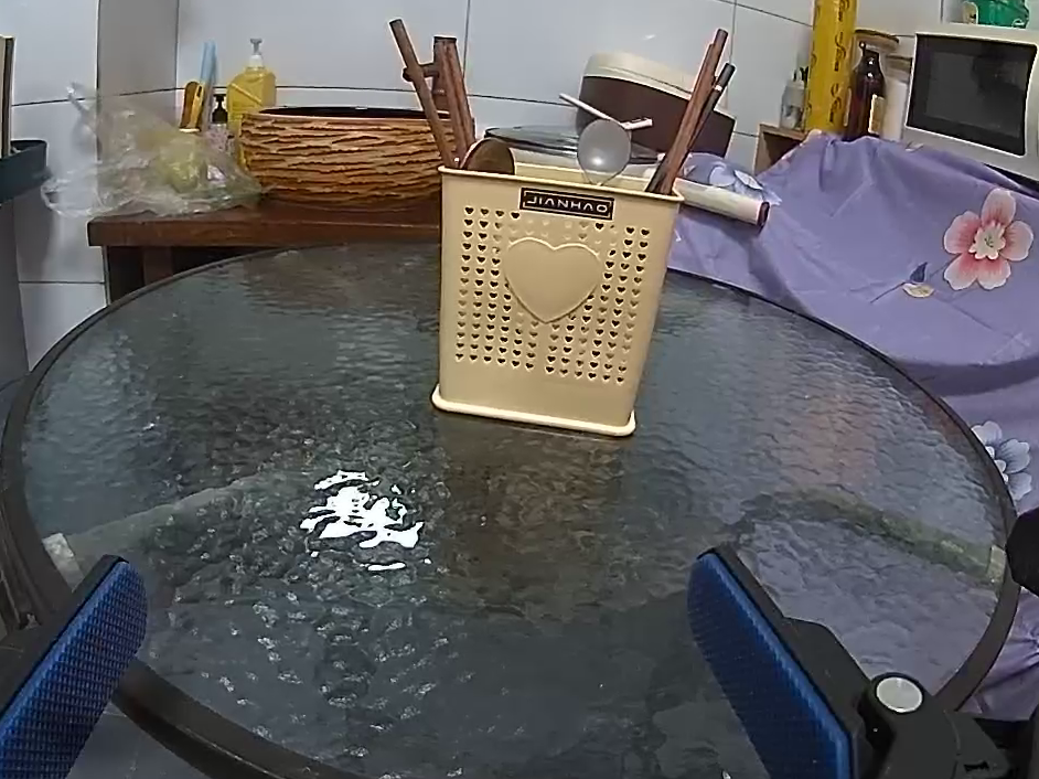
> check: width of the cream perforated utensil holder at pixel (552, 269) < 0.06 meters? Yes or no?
No.
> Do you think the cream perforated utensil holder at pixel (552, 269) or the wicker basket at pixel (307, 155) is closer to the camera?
The cream perforated utensil holder is closest.
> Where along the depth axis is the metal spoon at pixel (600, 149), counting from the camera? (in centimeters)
Approximately 41 centimeters.
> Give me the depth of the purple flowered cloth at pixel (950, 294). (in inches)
I'd say 29 inches.
